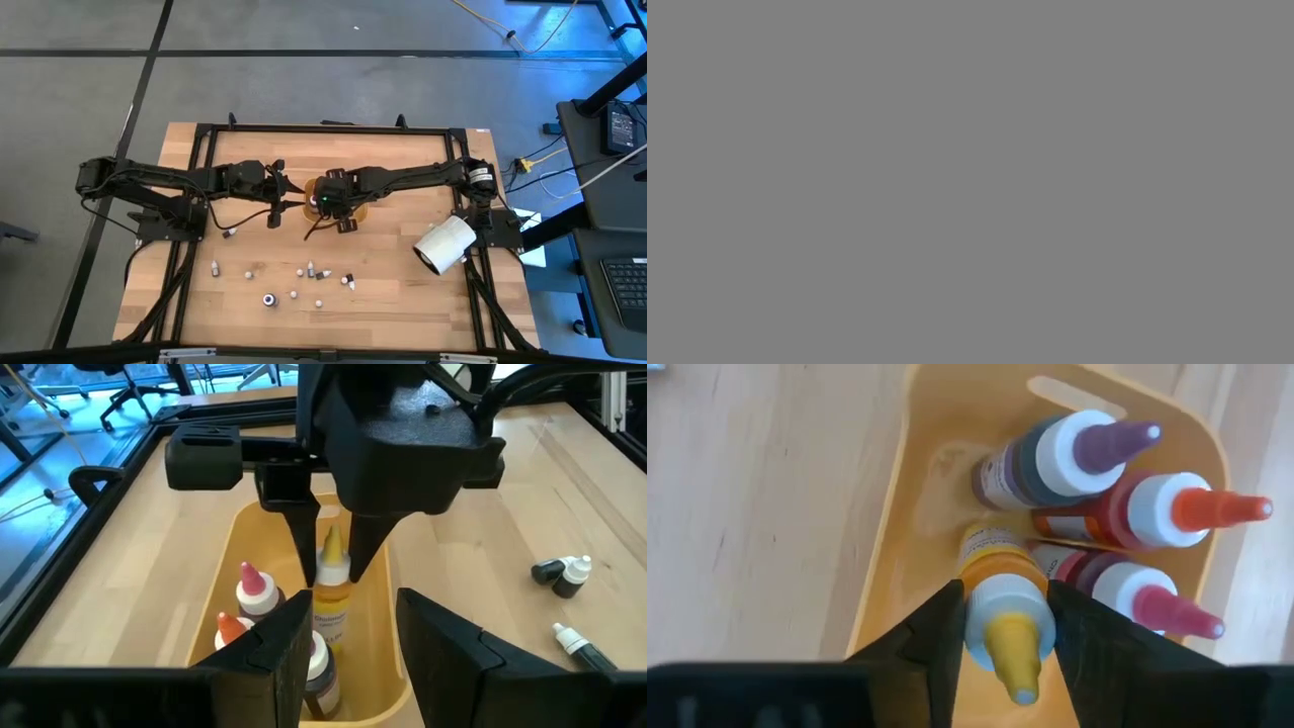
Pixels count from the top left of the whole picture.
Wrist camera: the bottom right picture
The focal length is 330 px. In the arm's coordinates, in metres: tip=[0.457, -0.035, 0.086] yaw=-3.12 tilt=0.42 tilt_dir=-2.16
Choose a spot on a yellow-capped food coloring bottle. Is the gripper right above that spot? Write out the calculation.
Yellow-capped food coloring bottle: at (1001, 607)
Going straight down, the gripper lands at: (1001, 602)
Offset right in the picture ~ -0.007 m
Offset up in the picture ~ 0.003 m
Picture right, in the arm's axes = (cos(yaw), sin(yaw)) = (cos(-3.12), sin(-3.12)) = (-1.000, -0.022)
Picture up, in the arm's axes = (-sin(yaw), cos(yaw)) = (0.022, -1.000)
Move = offset right * picture right + offset up * picture up = -0.007 * (-1.000, -0.022) + 0.003 * (0.022, -1.000) = (0.007, -0.003) m
Goal = tip + move = (0.457, -0.035) + (0.007, -0.003) = (0.464, -0.038) m
Length of the move = sqrt(0.007**2 + (-0.003)**2) = 0.008 m
Lined up (within 0.02 m)? 0.008 < 0.02, so yes
